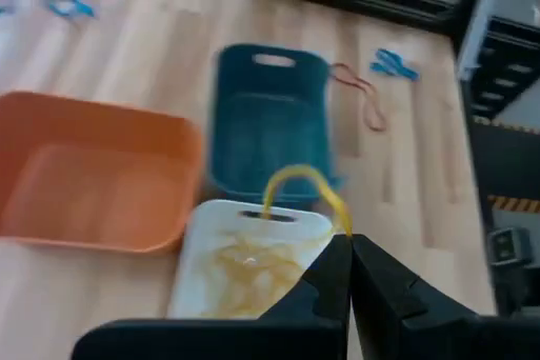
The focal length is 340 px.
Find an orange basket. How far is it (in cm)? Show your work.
Position in the image: (93, 164)
Endpoints: (80, 247), (96, 103)
Apparent size = sqrt((96 - 80)^2 + (247 - 103)^2) = 145 px
Real size: about 15.0 cm
Depth = focal length * real size / apparent size = 340 * 15.0 / 145 = 35.2 cm
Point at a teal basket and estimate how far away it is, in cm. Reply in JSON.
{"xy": [271, 130], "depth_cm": 47.0}
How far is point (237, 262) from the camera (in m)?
0.384
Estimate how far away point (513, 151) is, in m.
1.654
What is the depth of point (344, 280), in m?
0.074
